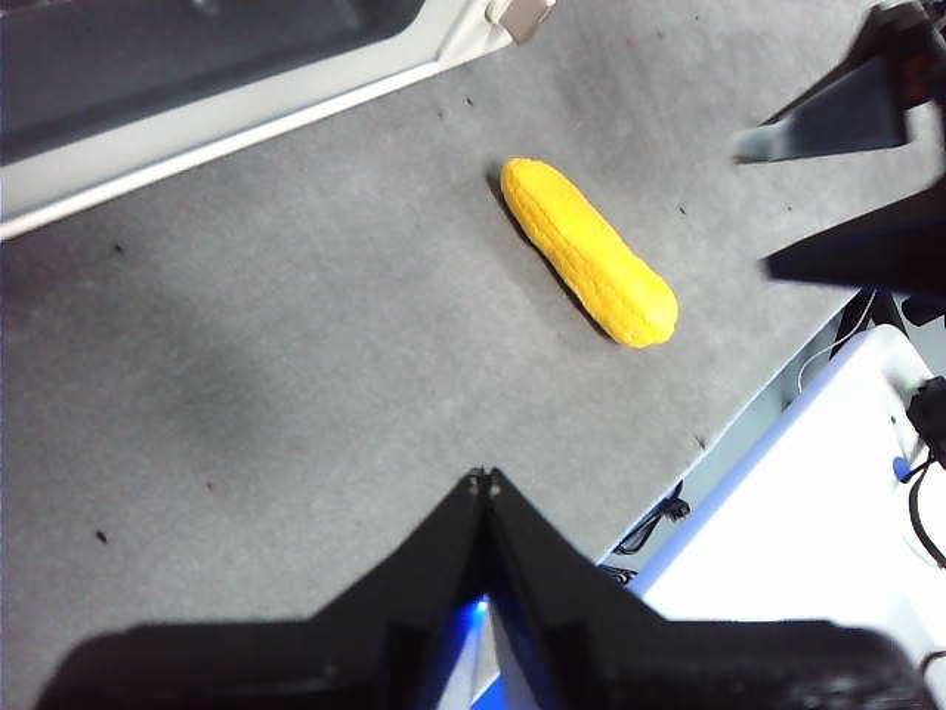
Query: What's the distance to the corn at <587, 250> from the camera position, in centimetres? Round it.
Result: Approximately 37 centimetres.
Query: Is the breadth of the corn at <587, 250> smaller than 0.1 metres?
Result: Yes.
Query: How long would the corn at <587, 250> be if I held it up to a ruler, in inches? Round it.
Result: Maybe 5 inches.
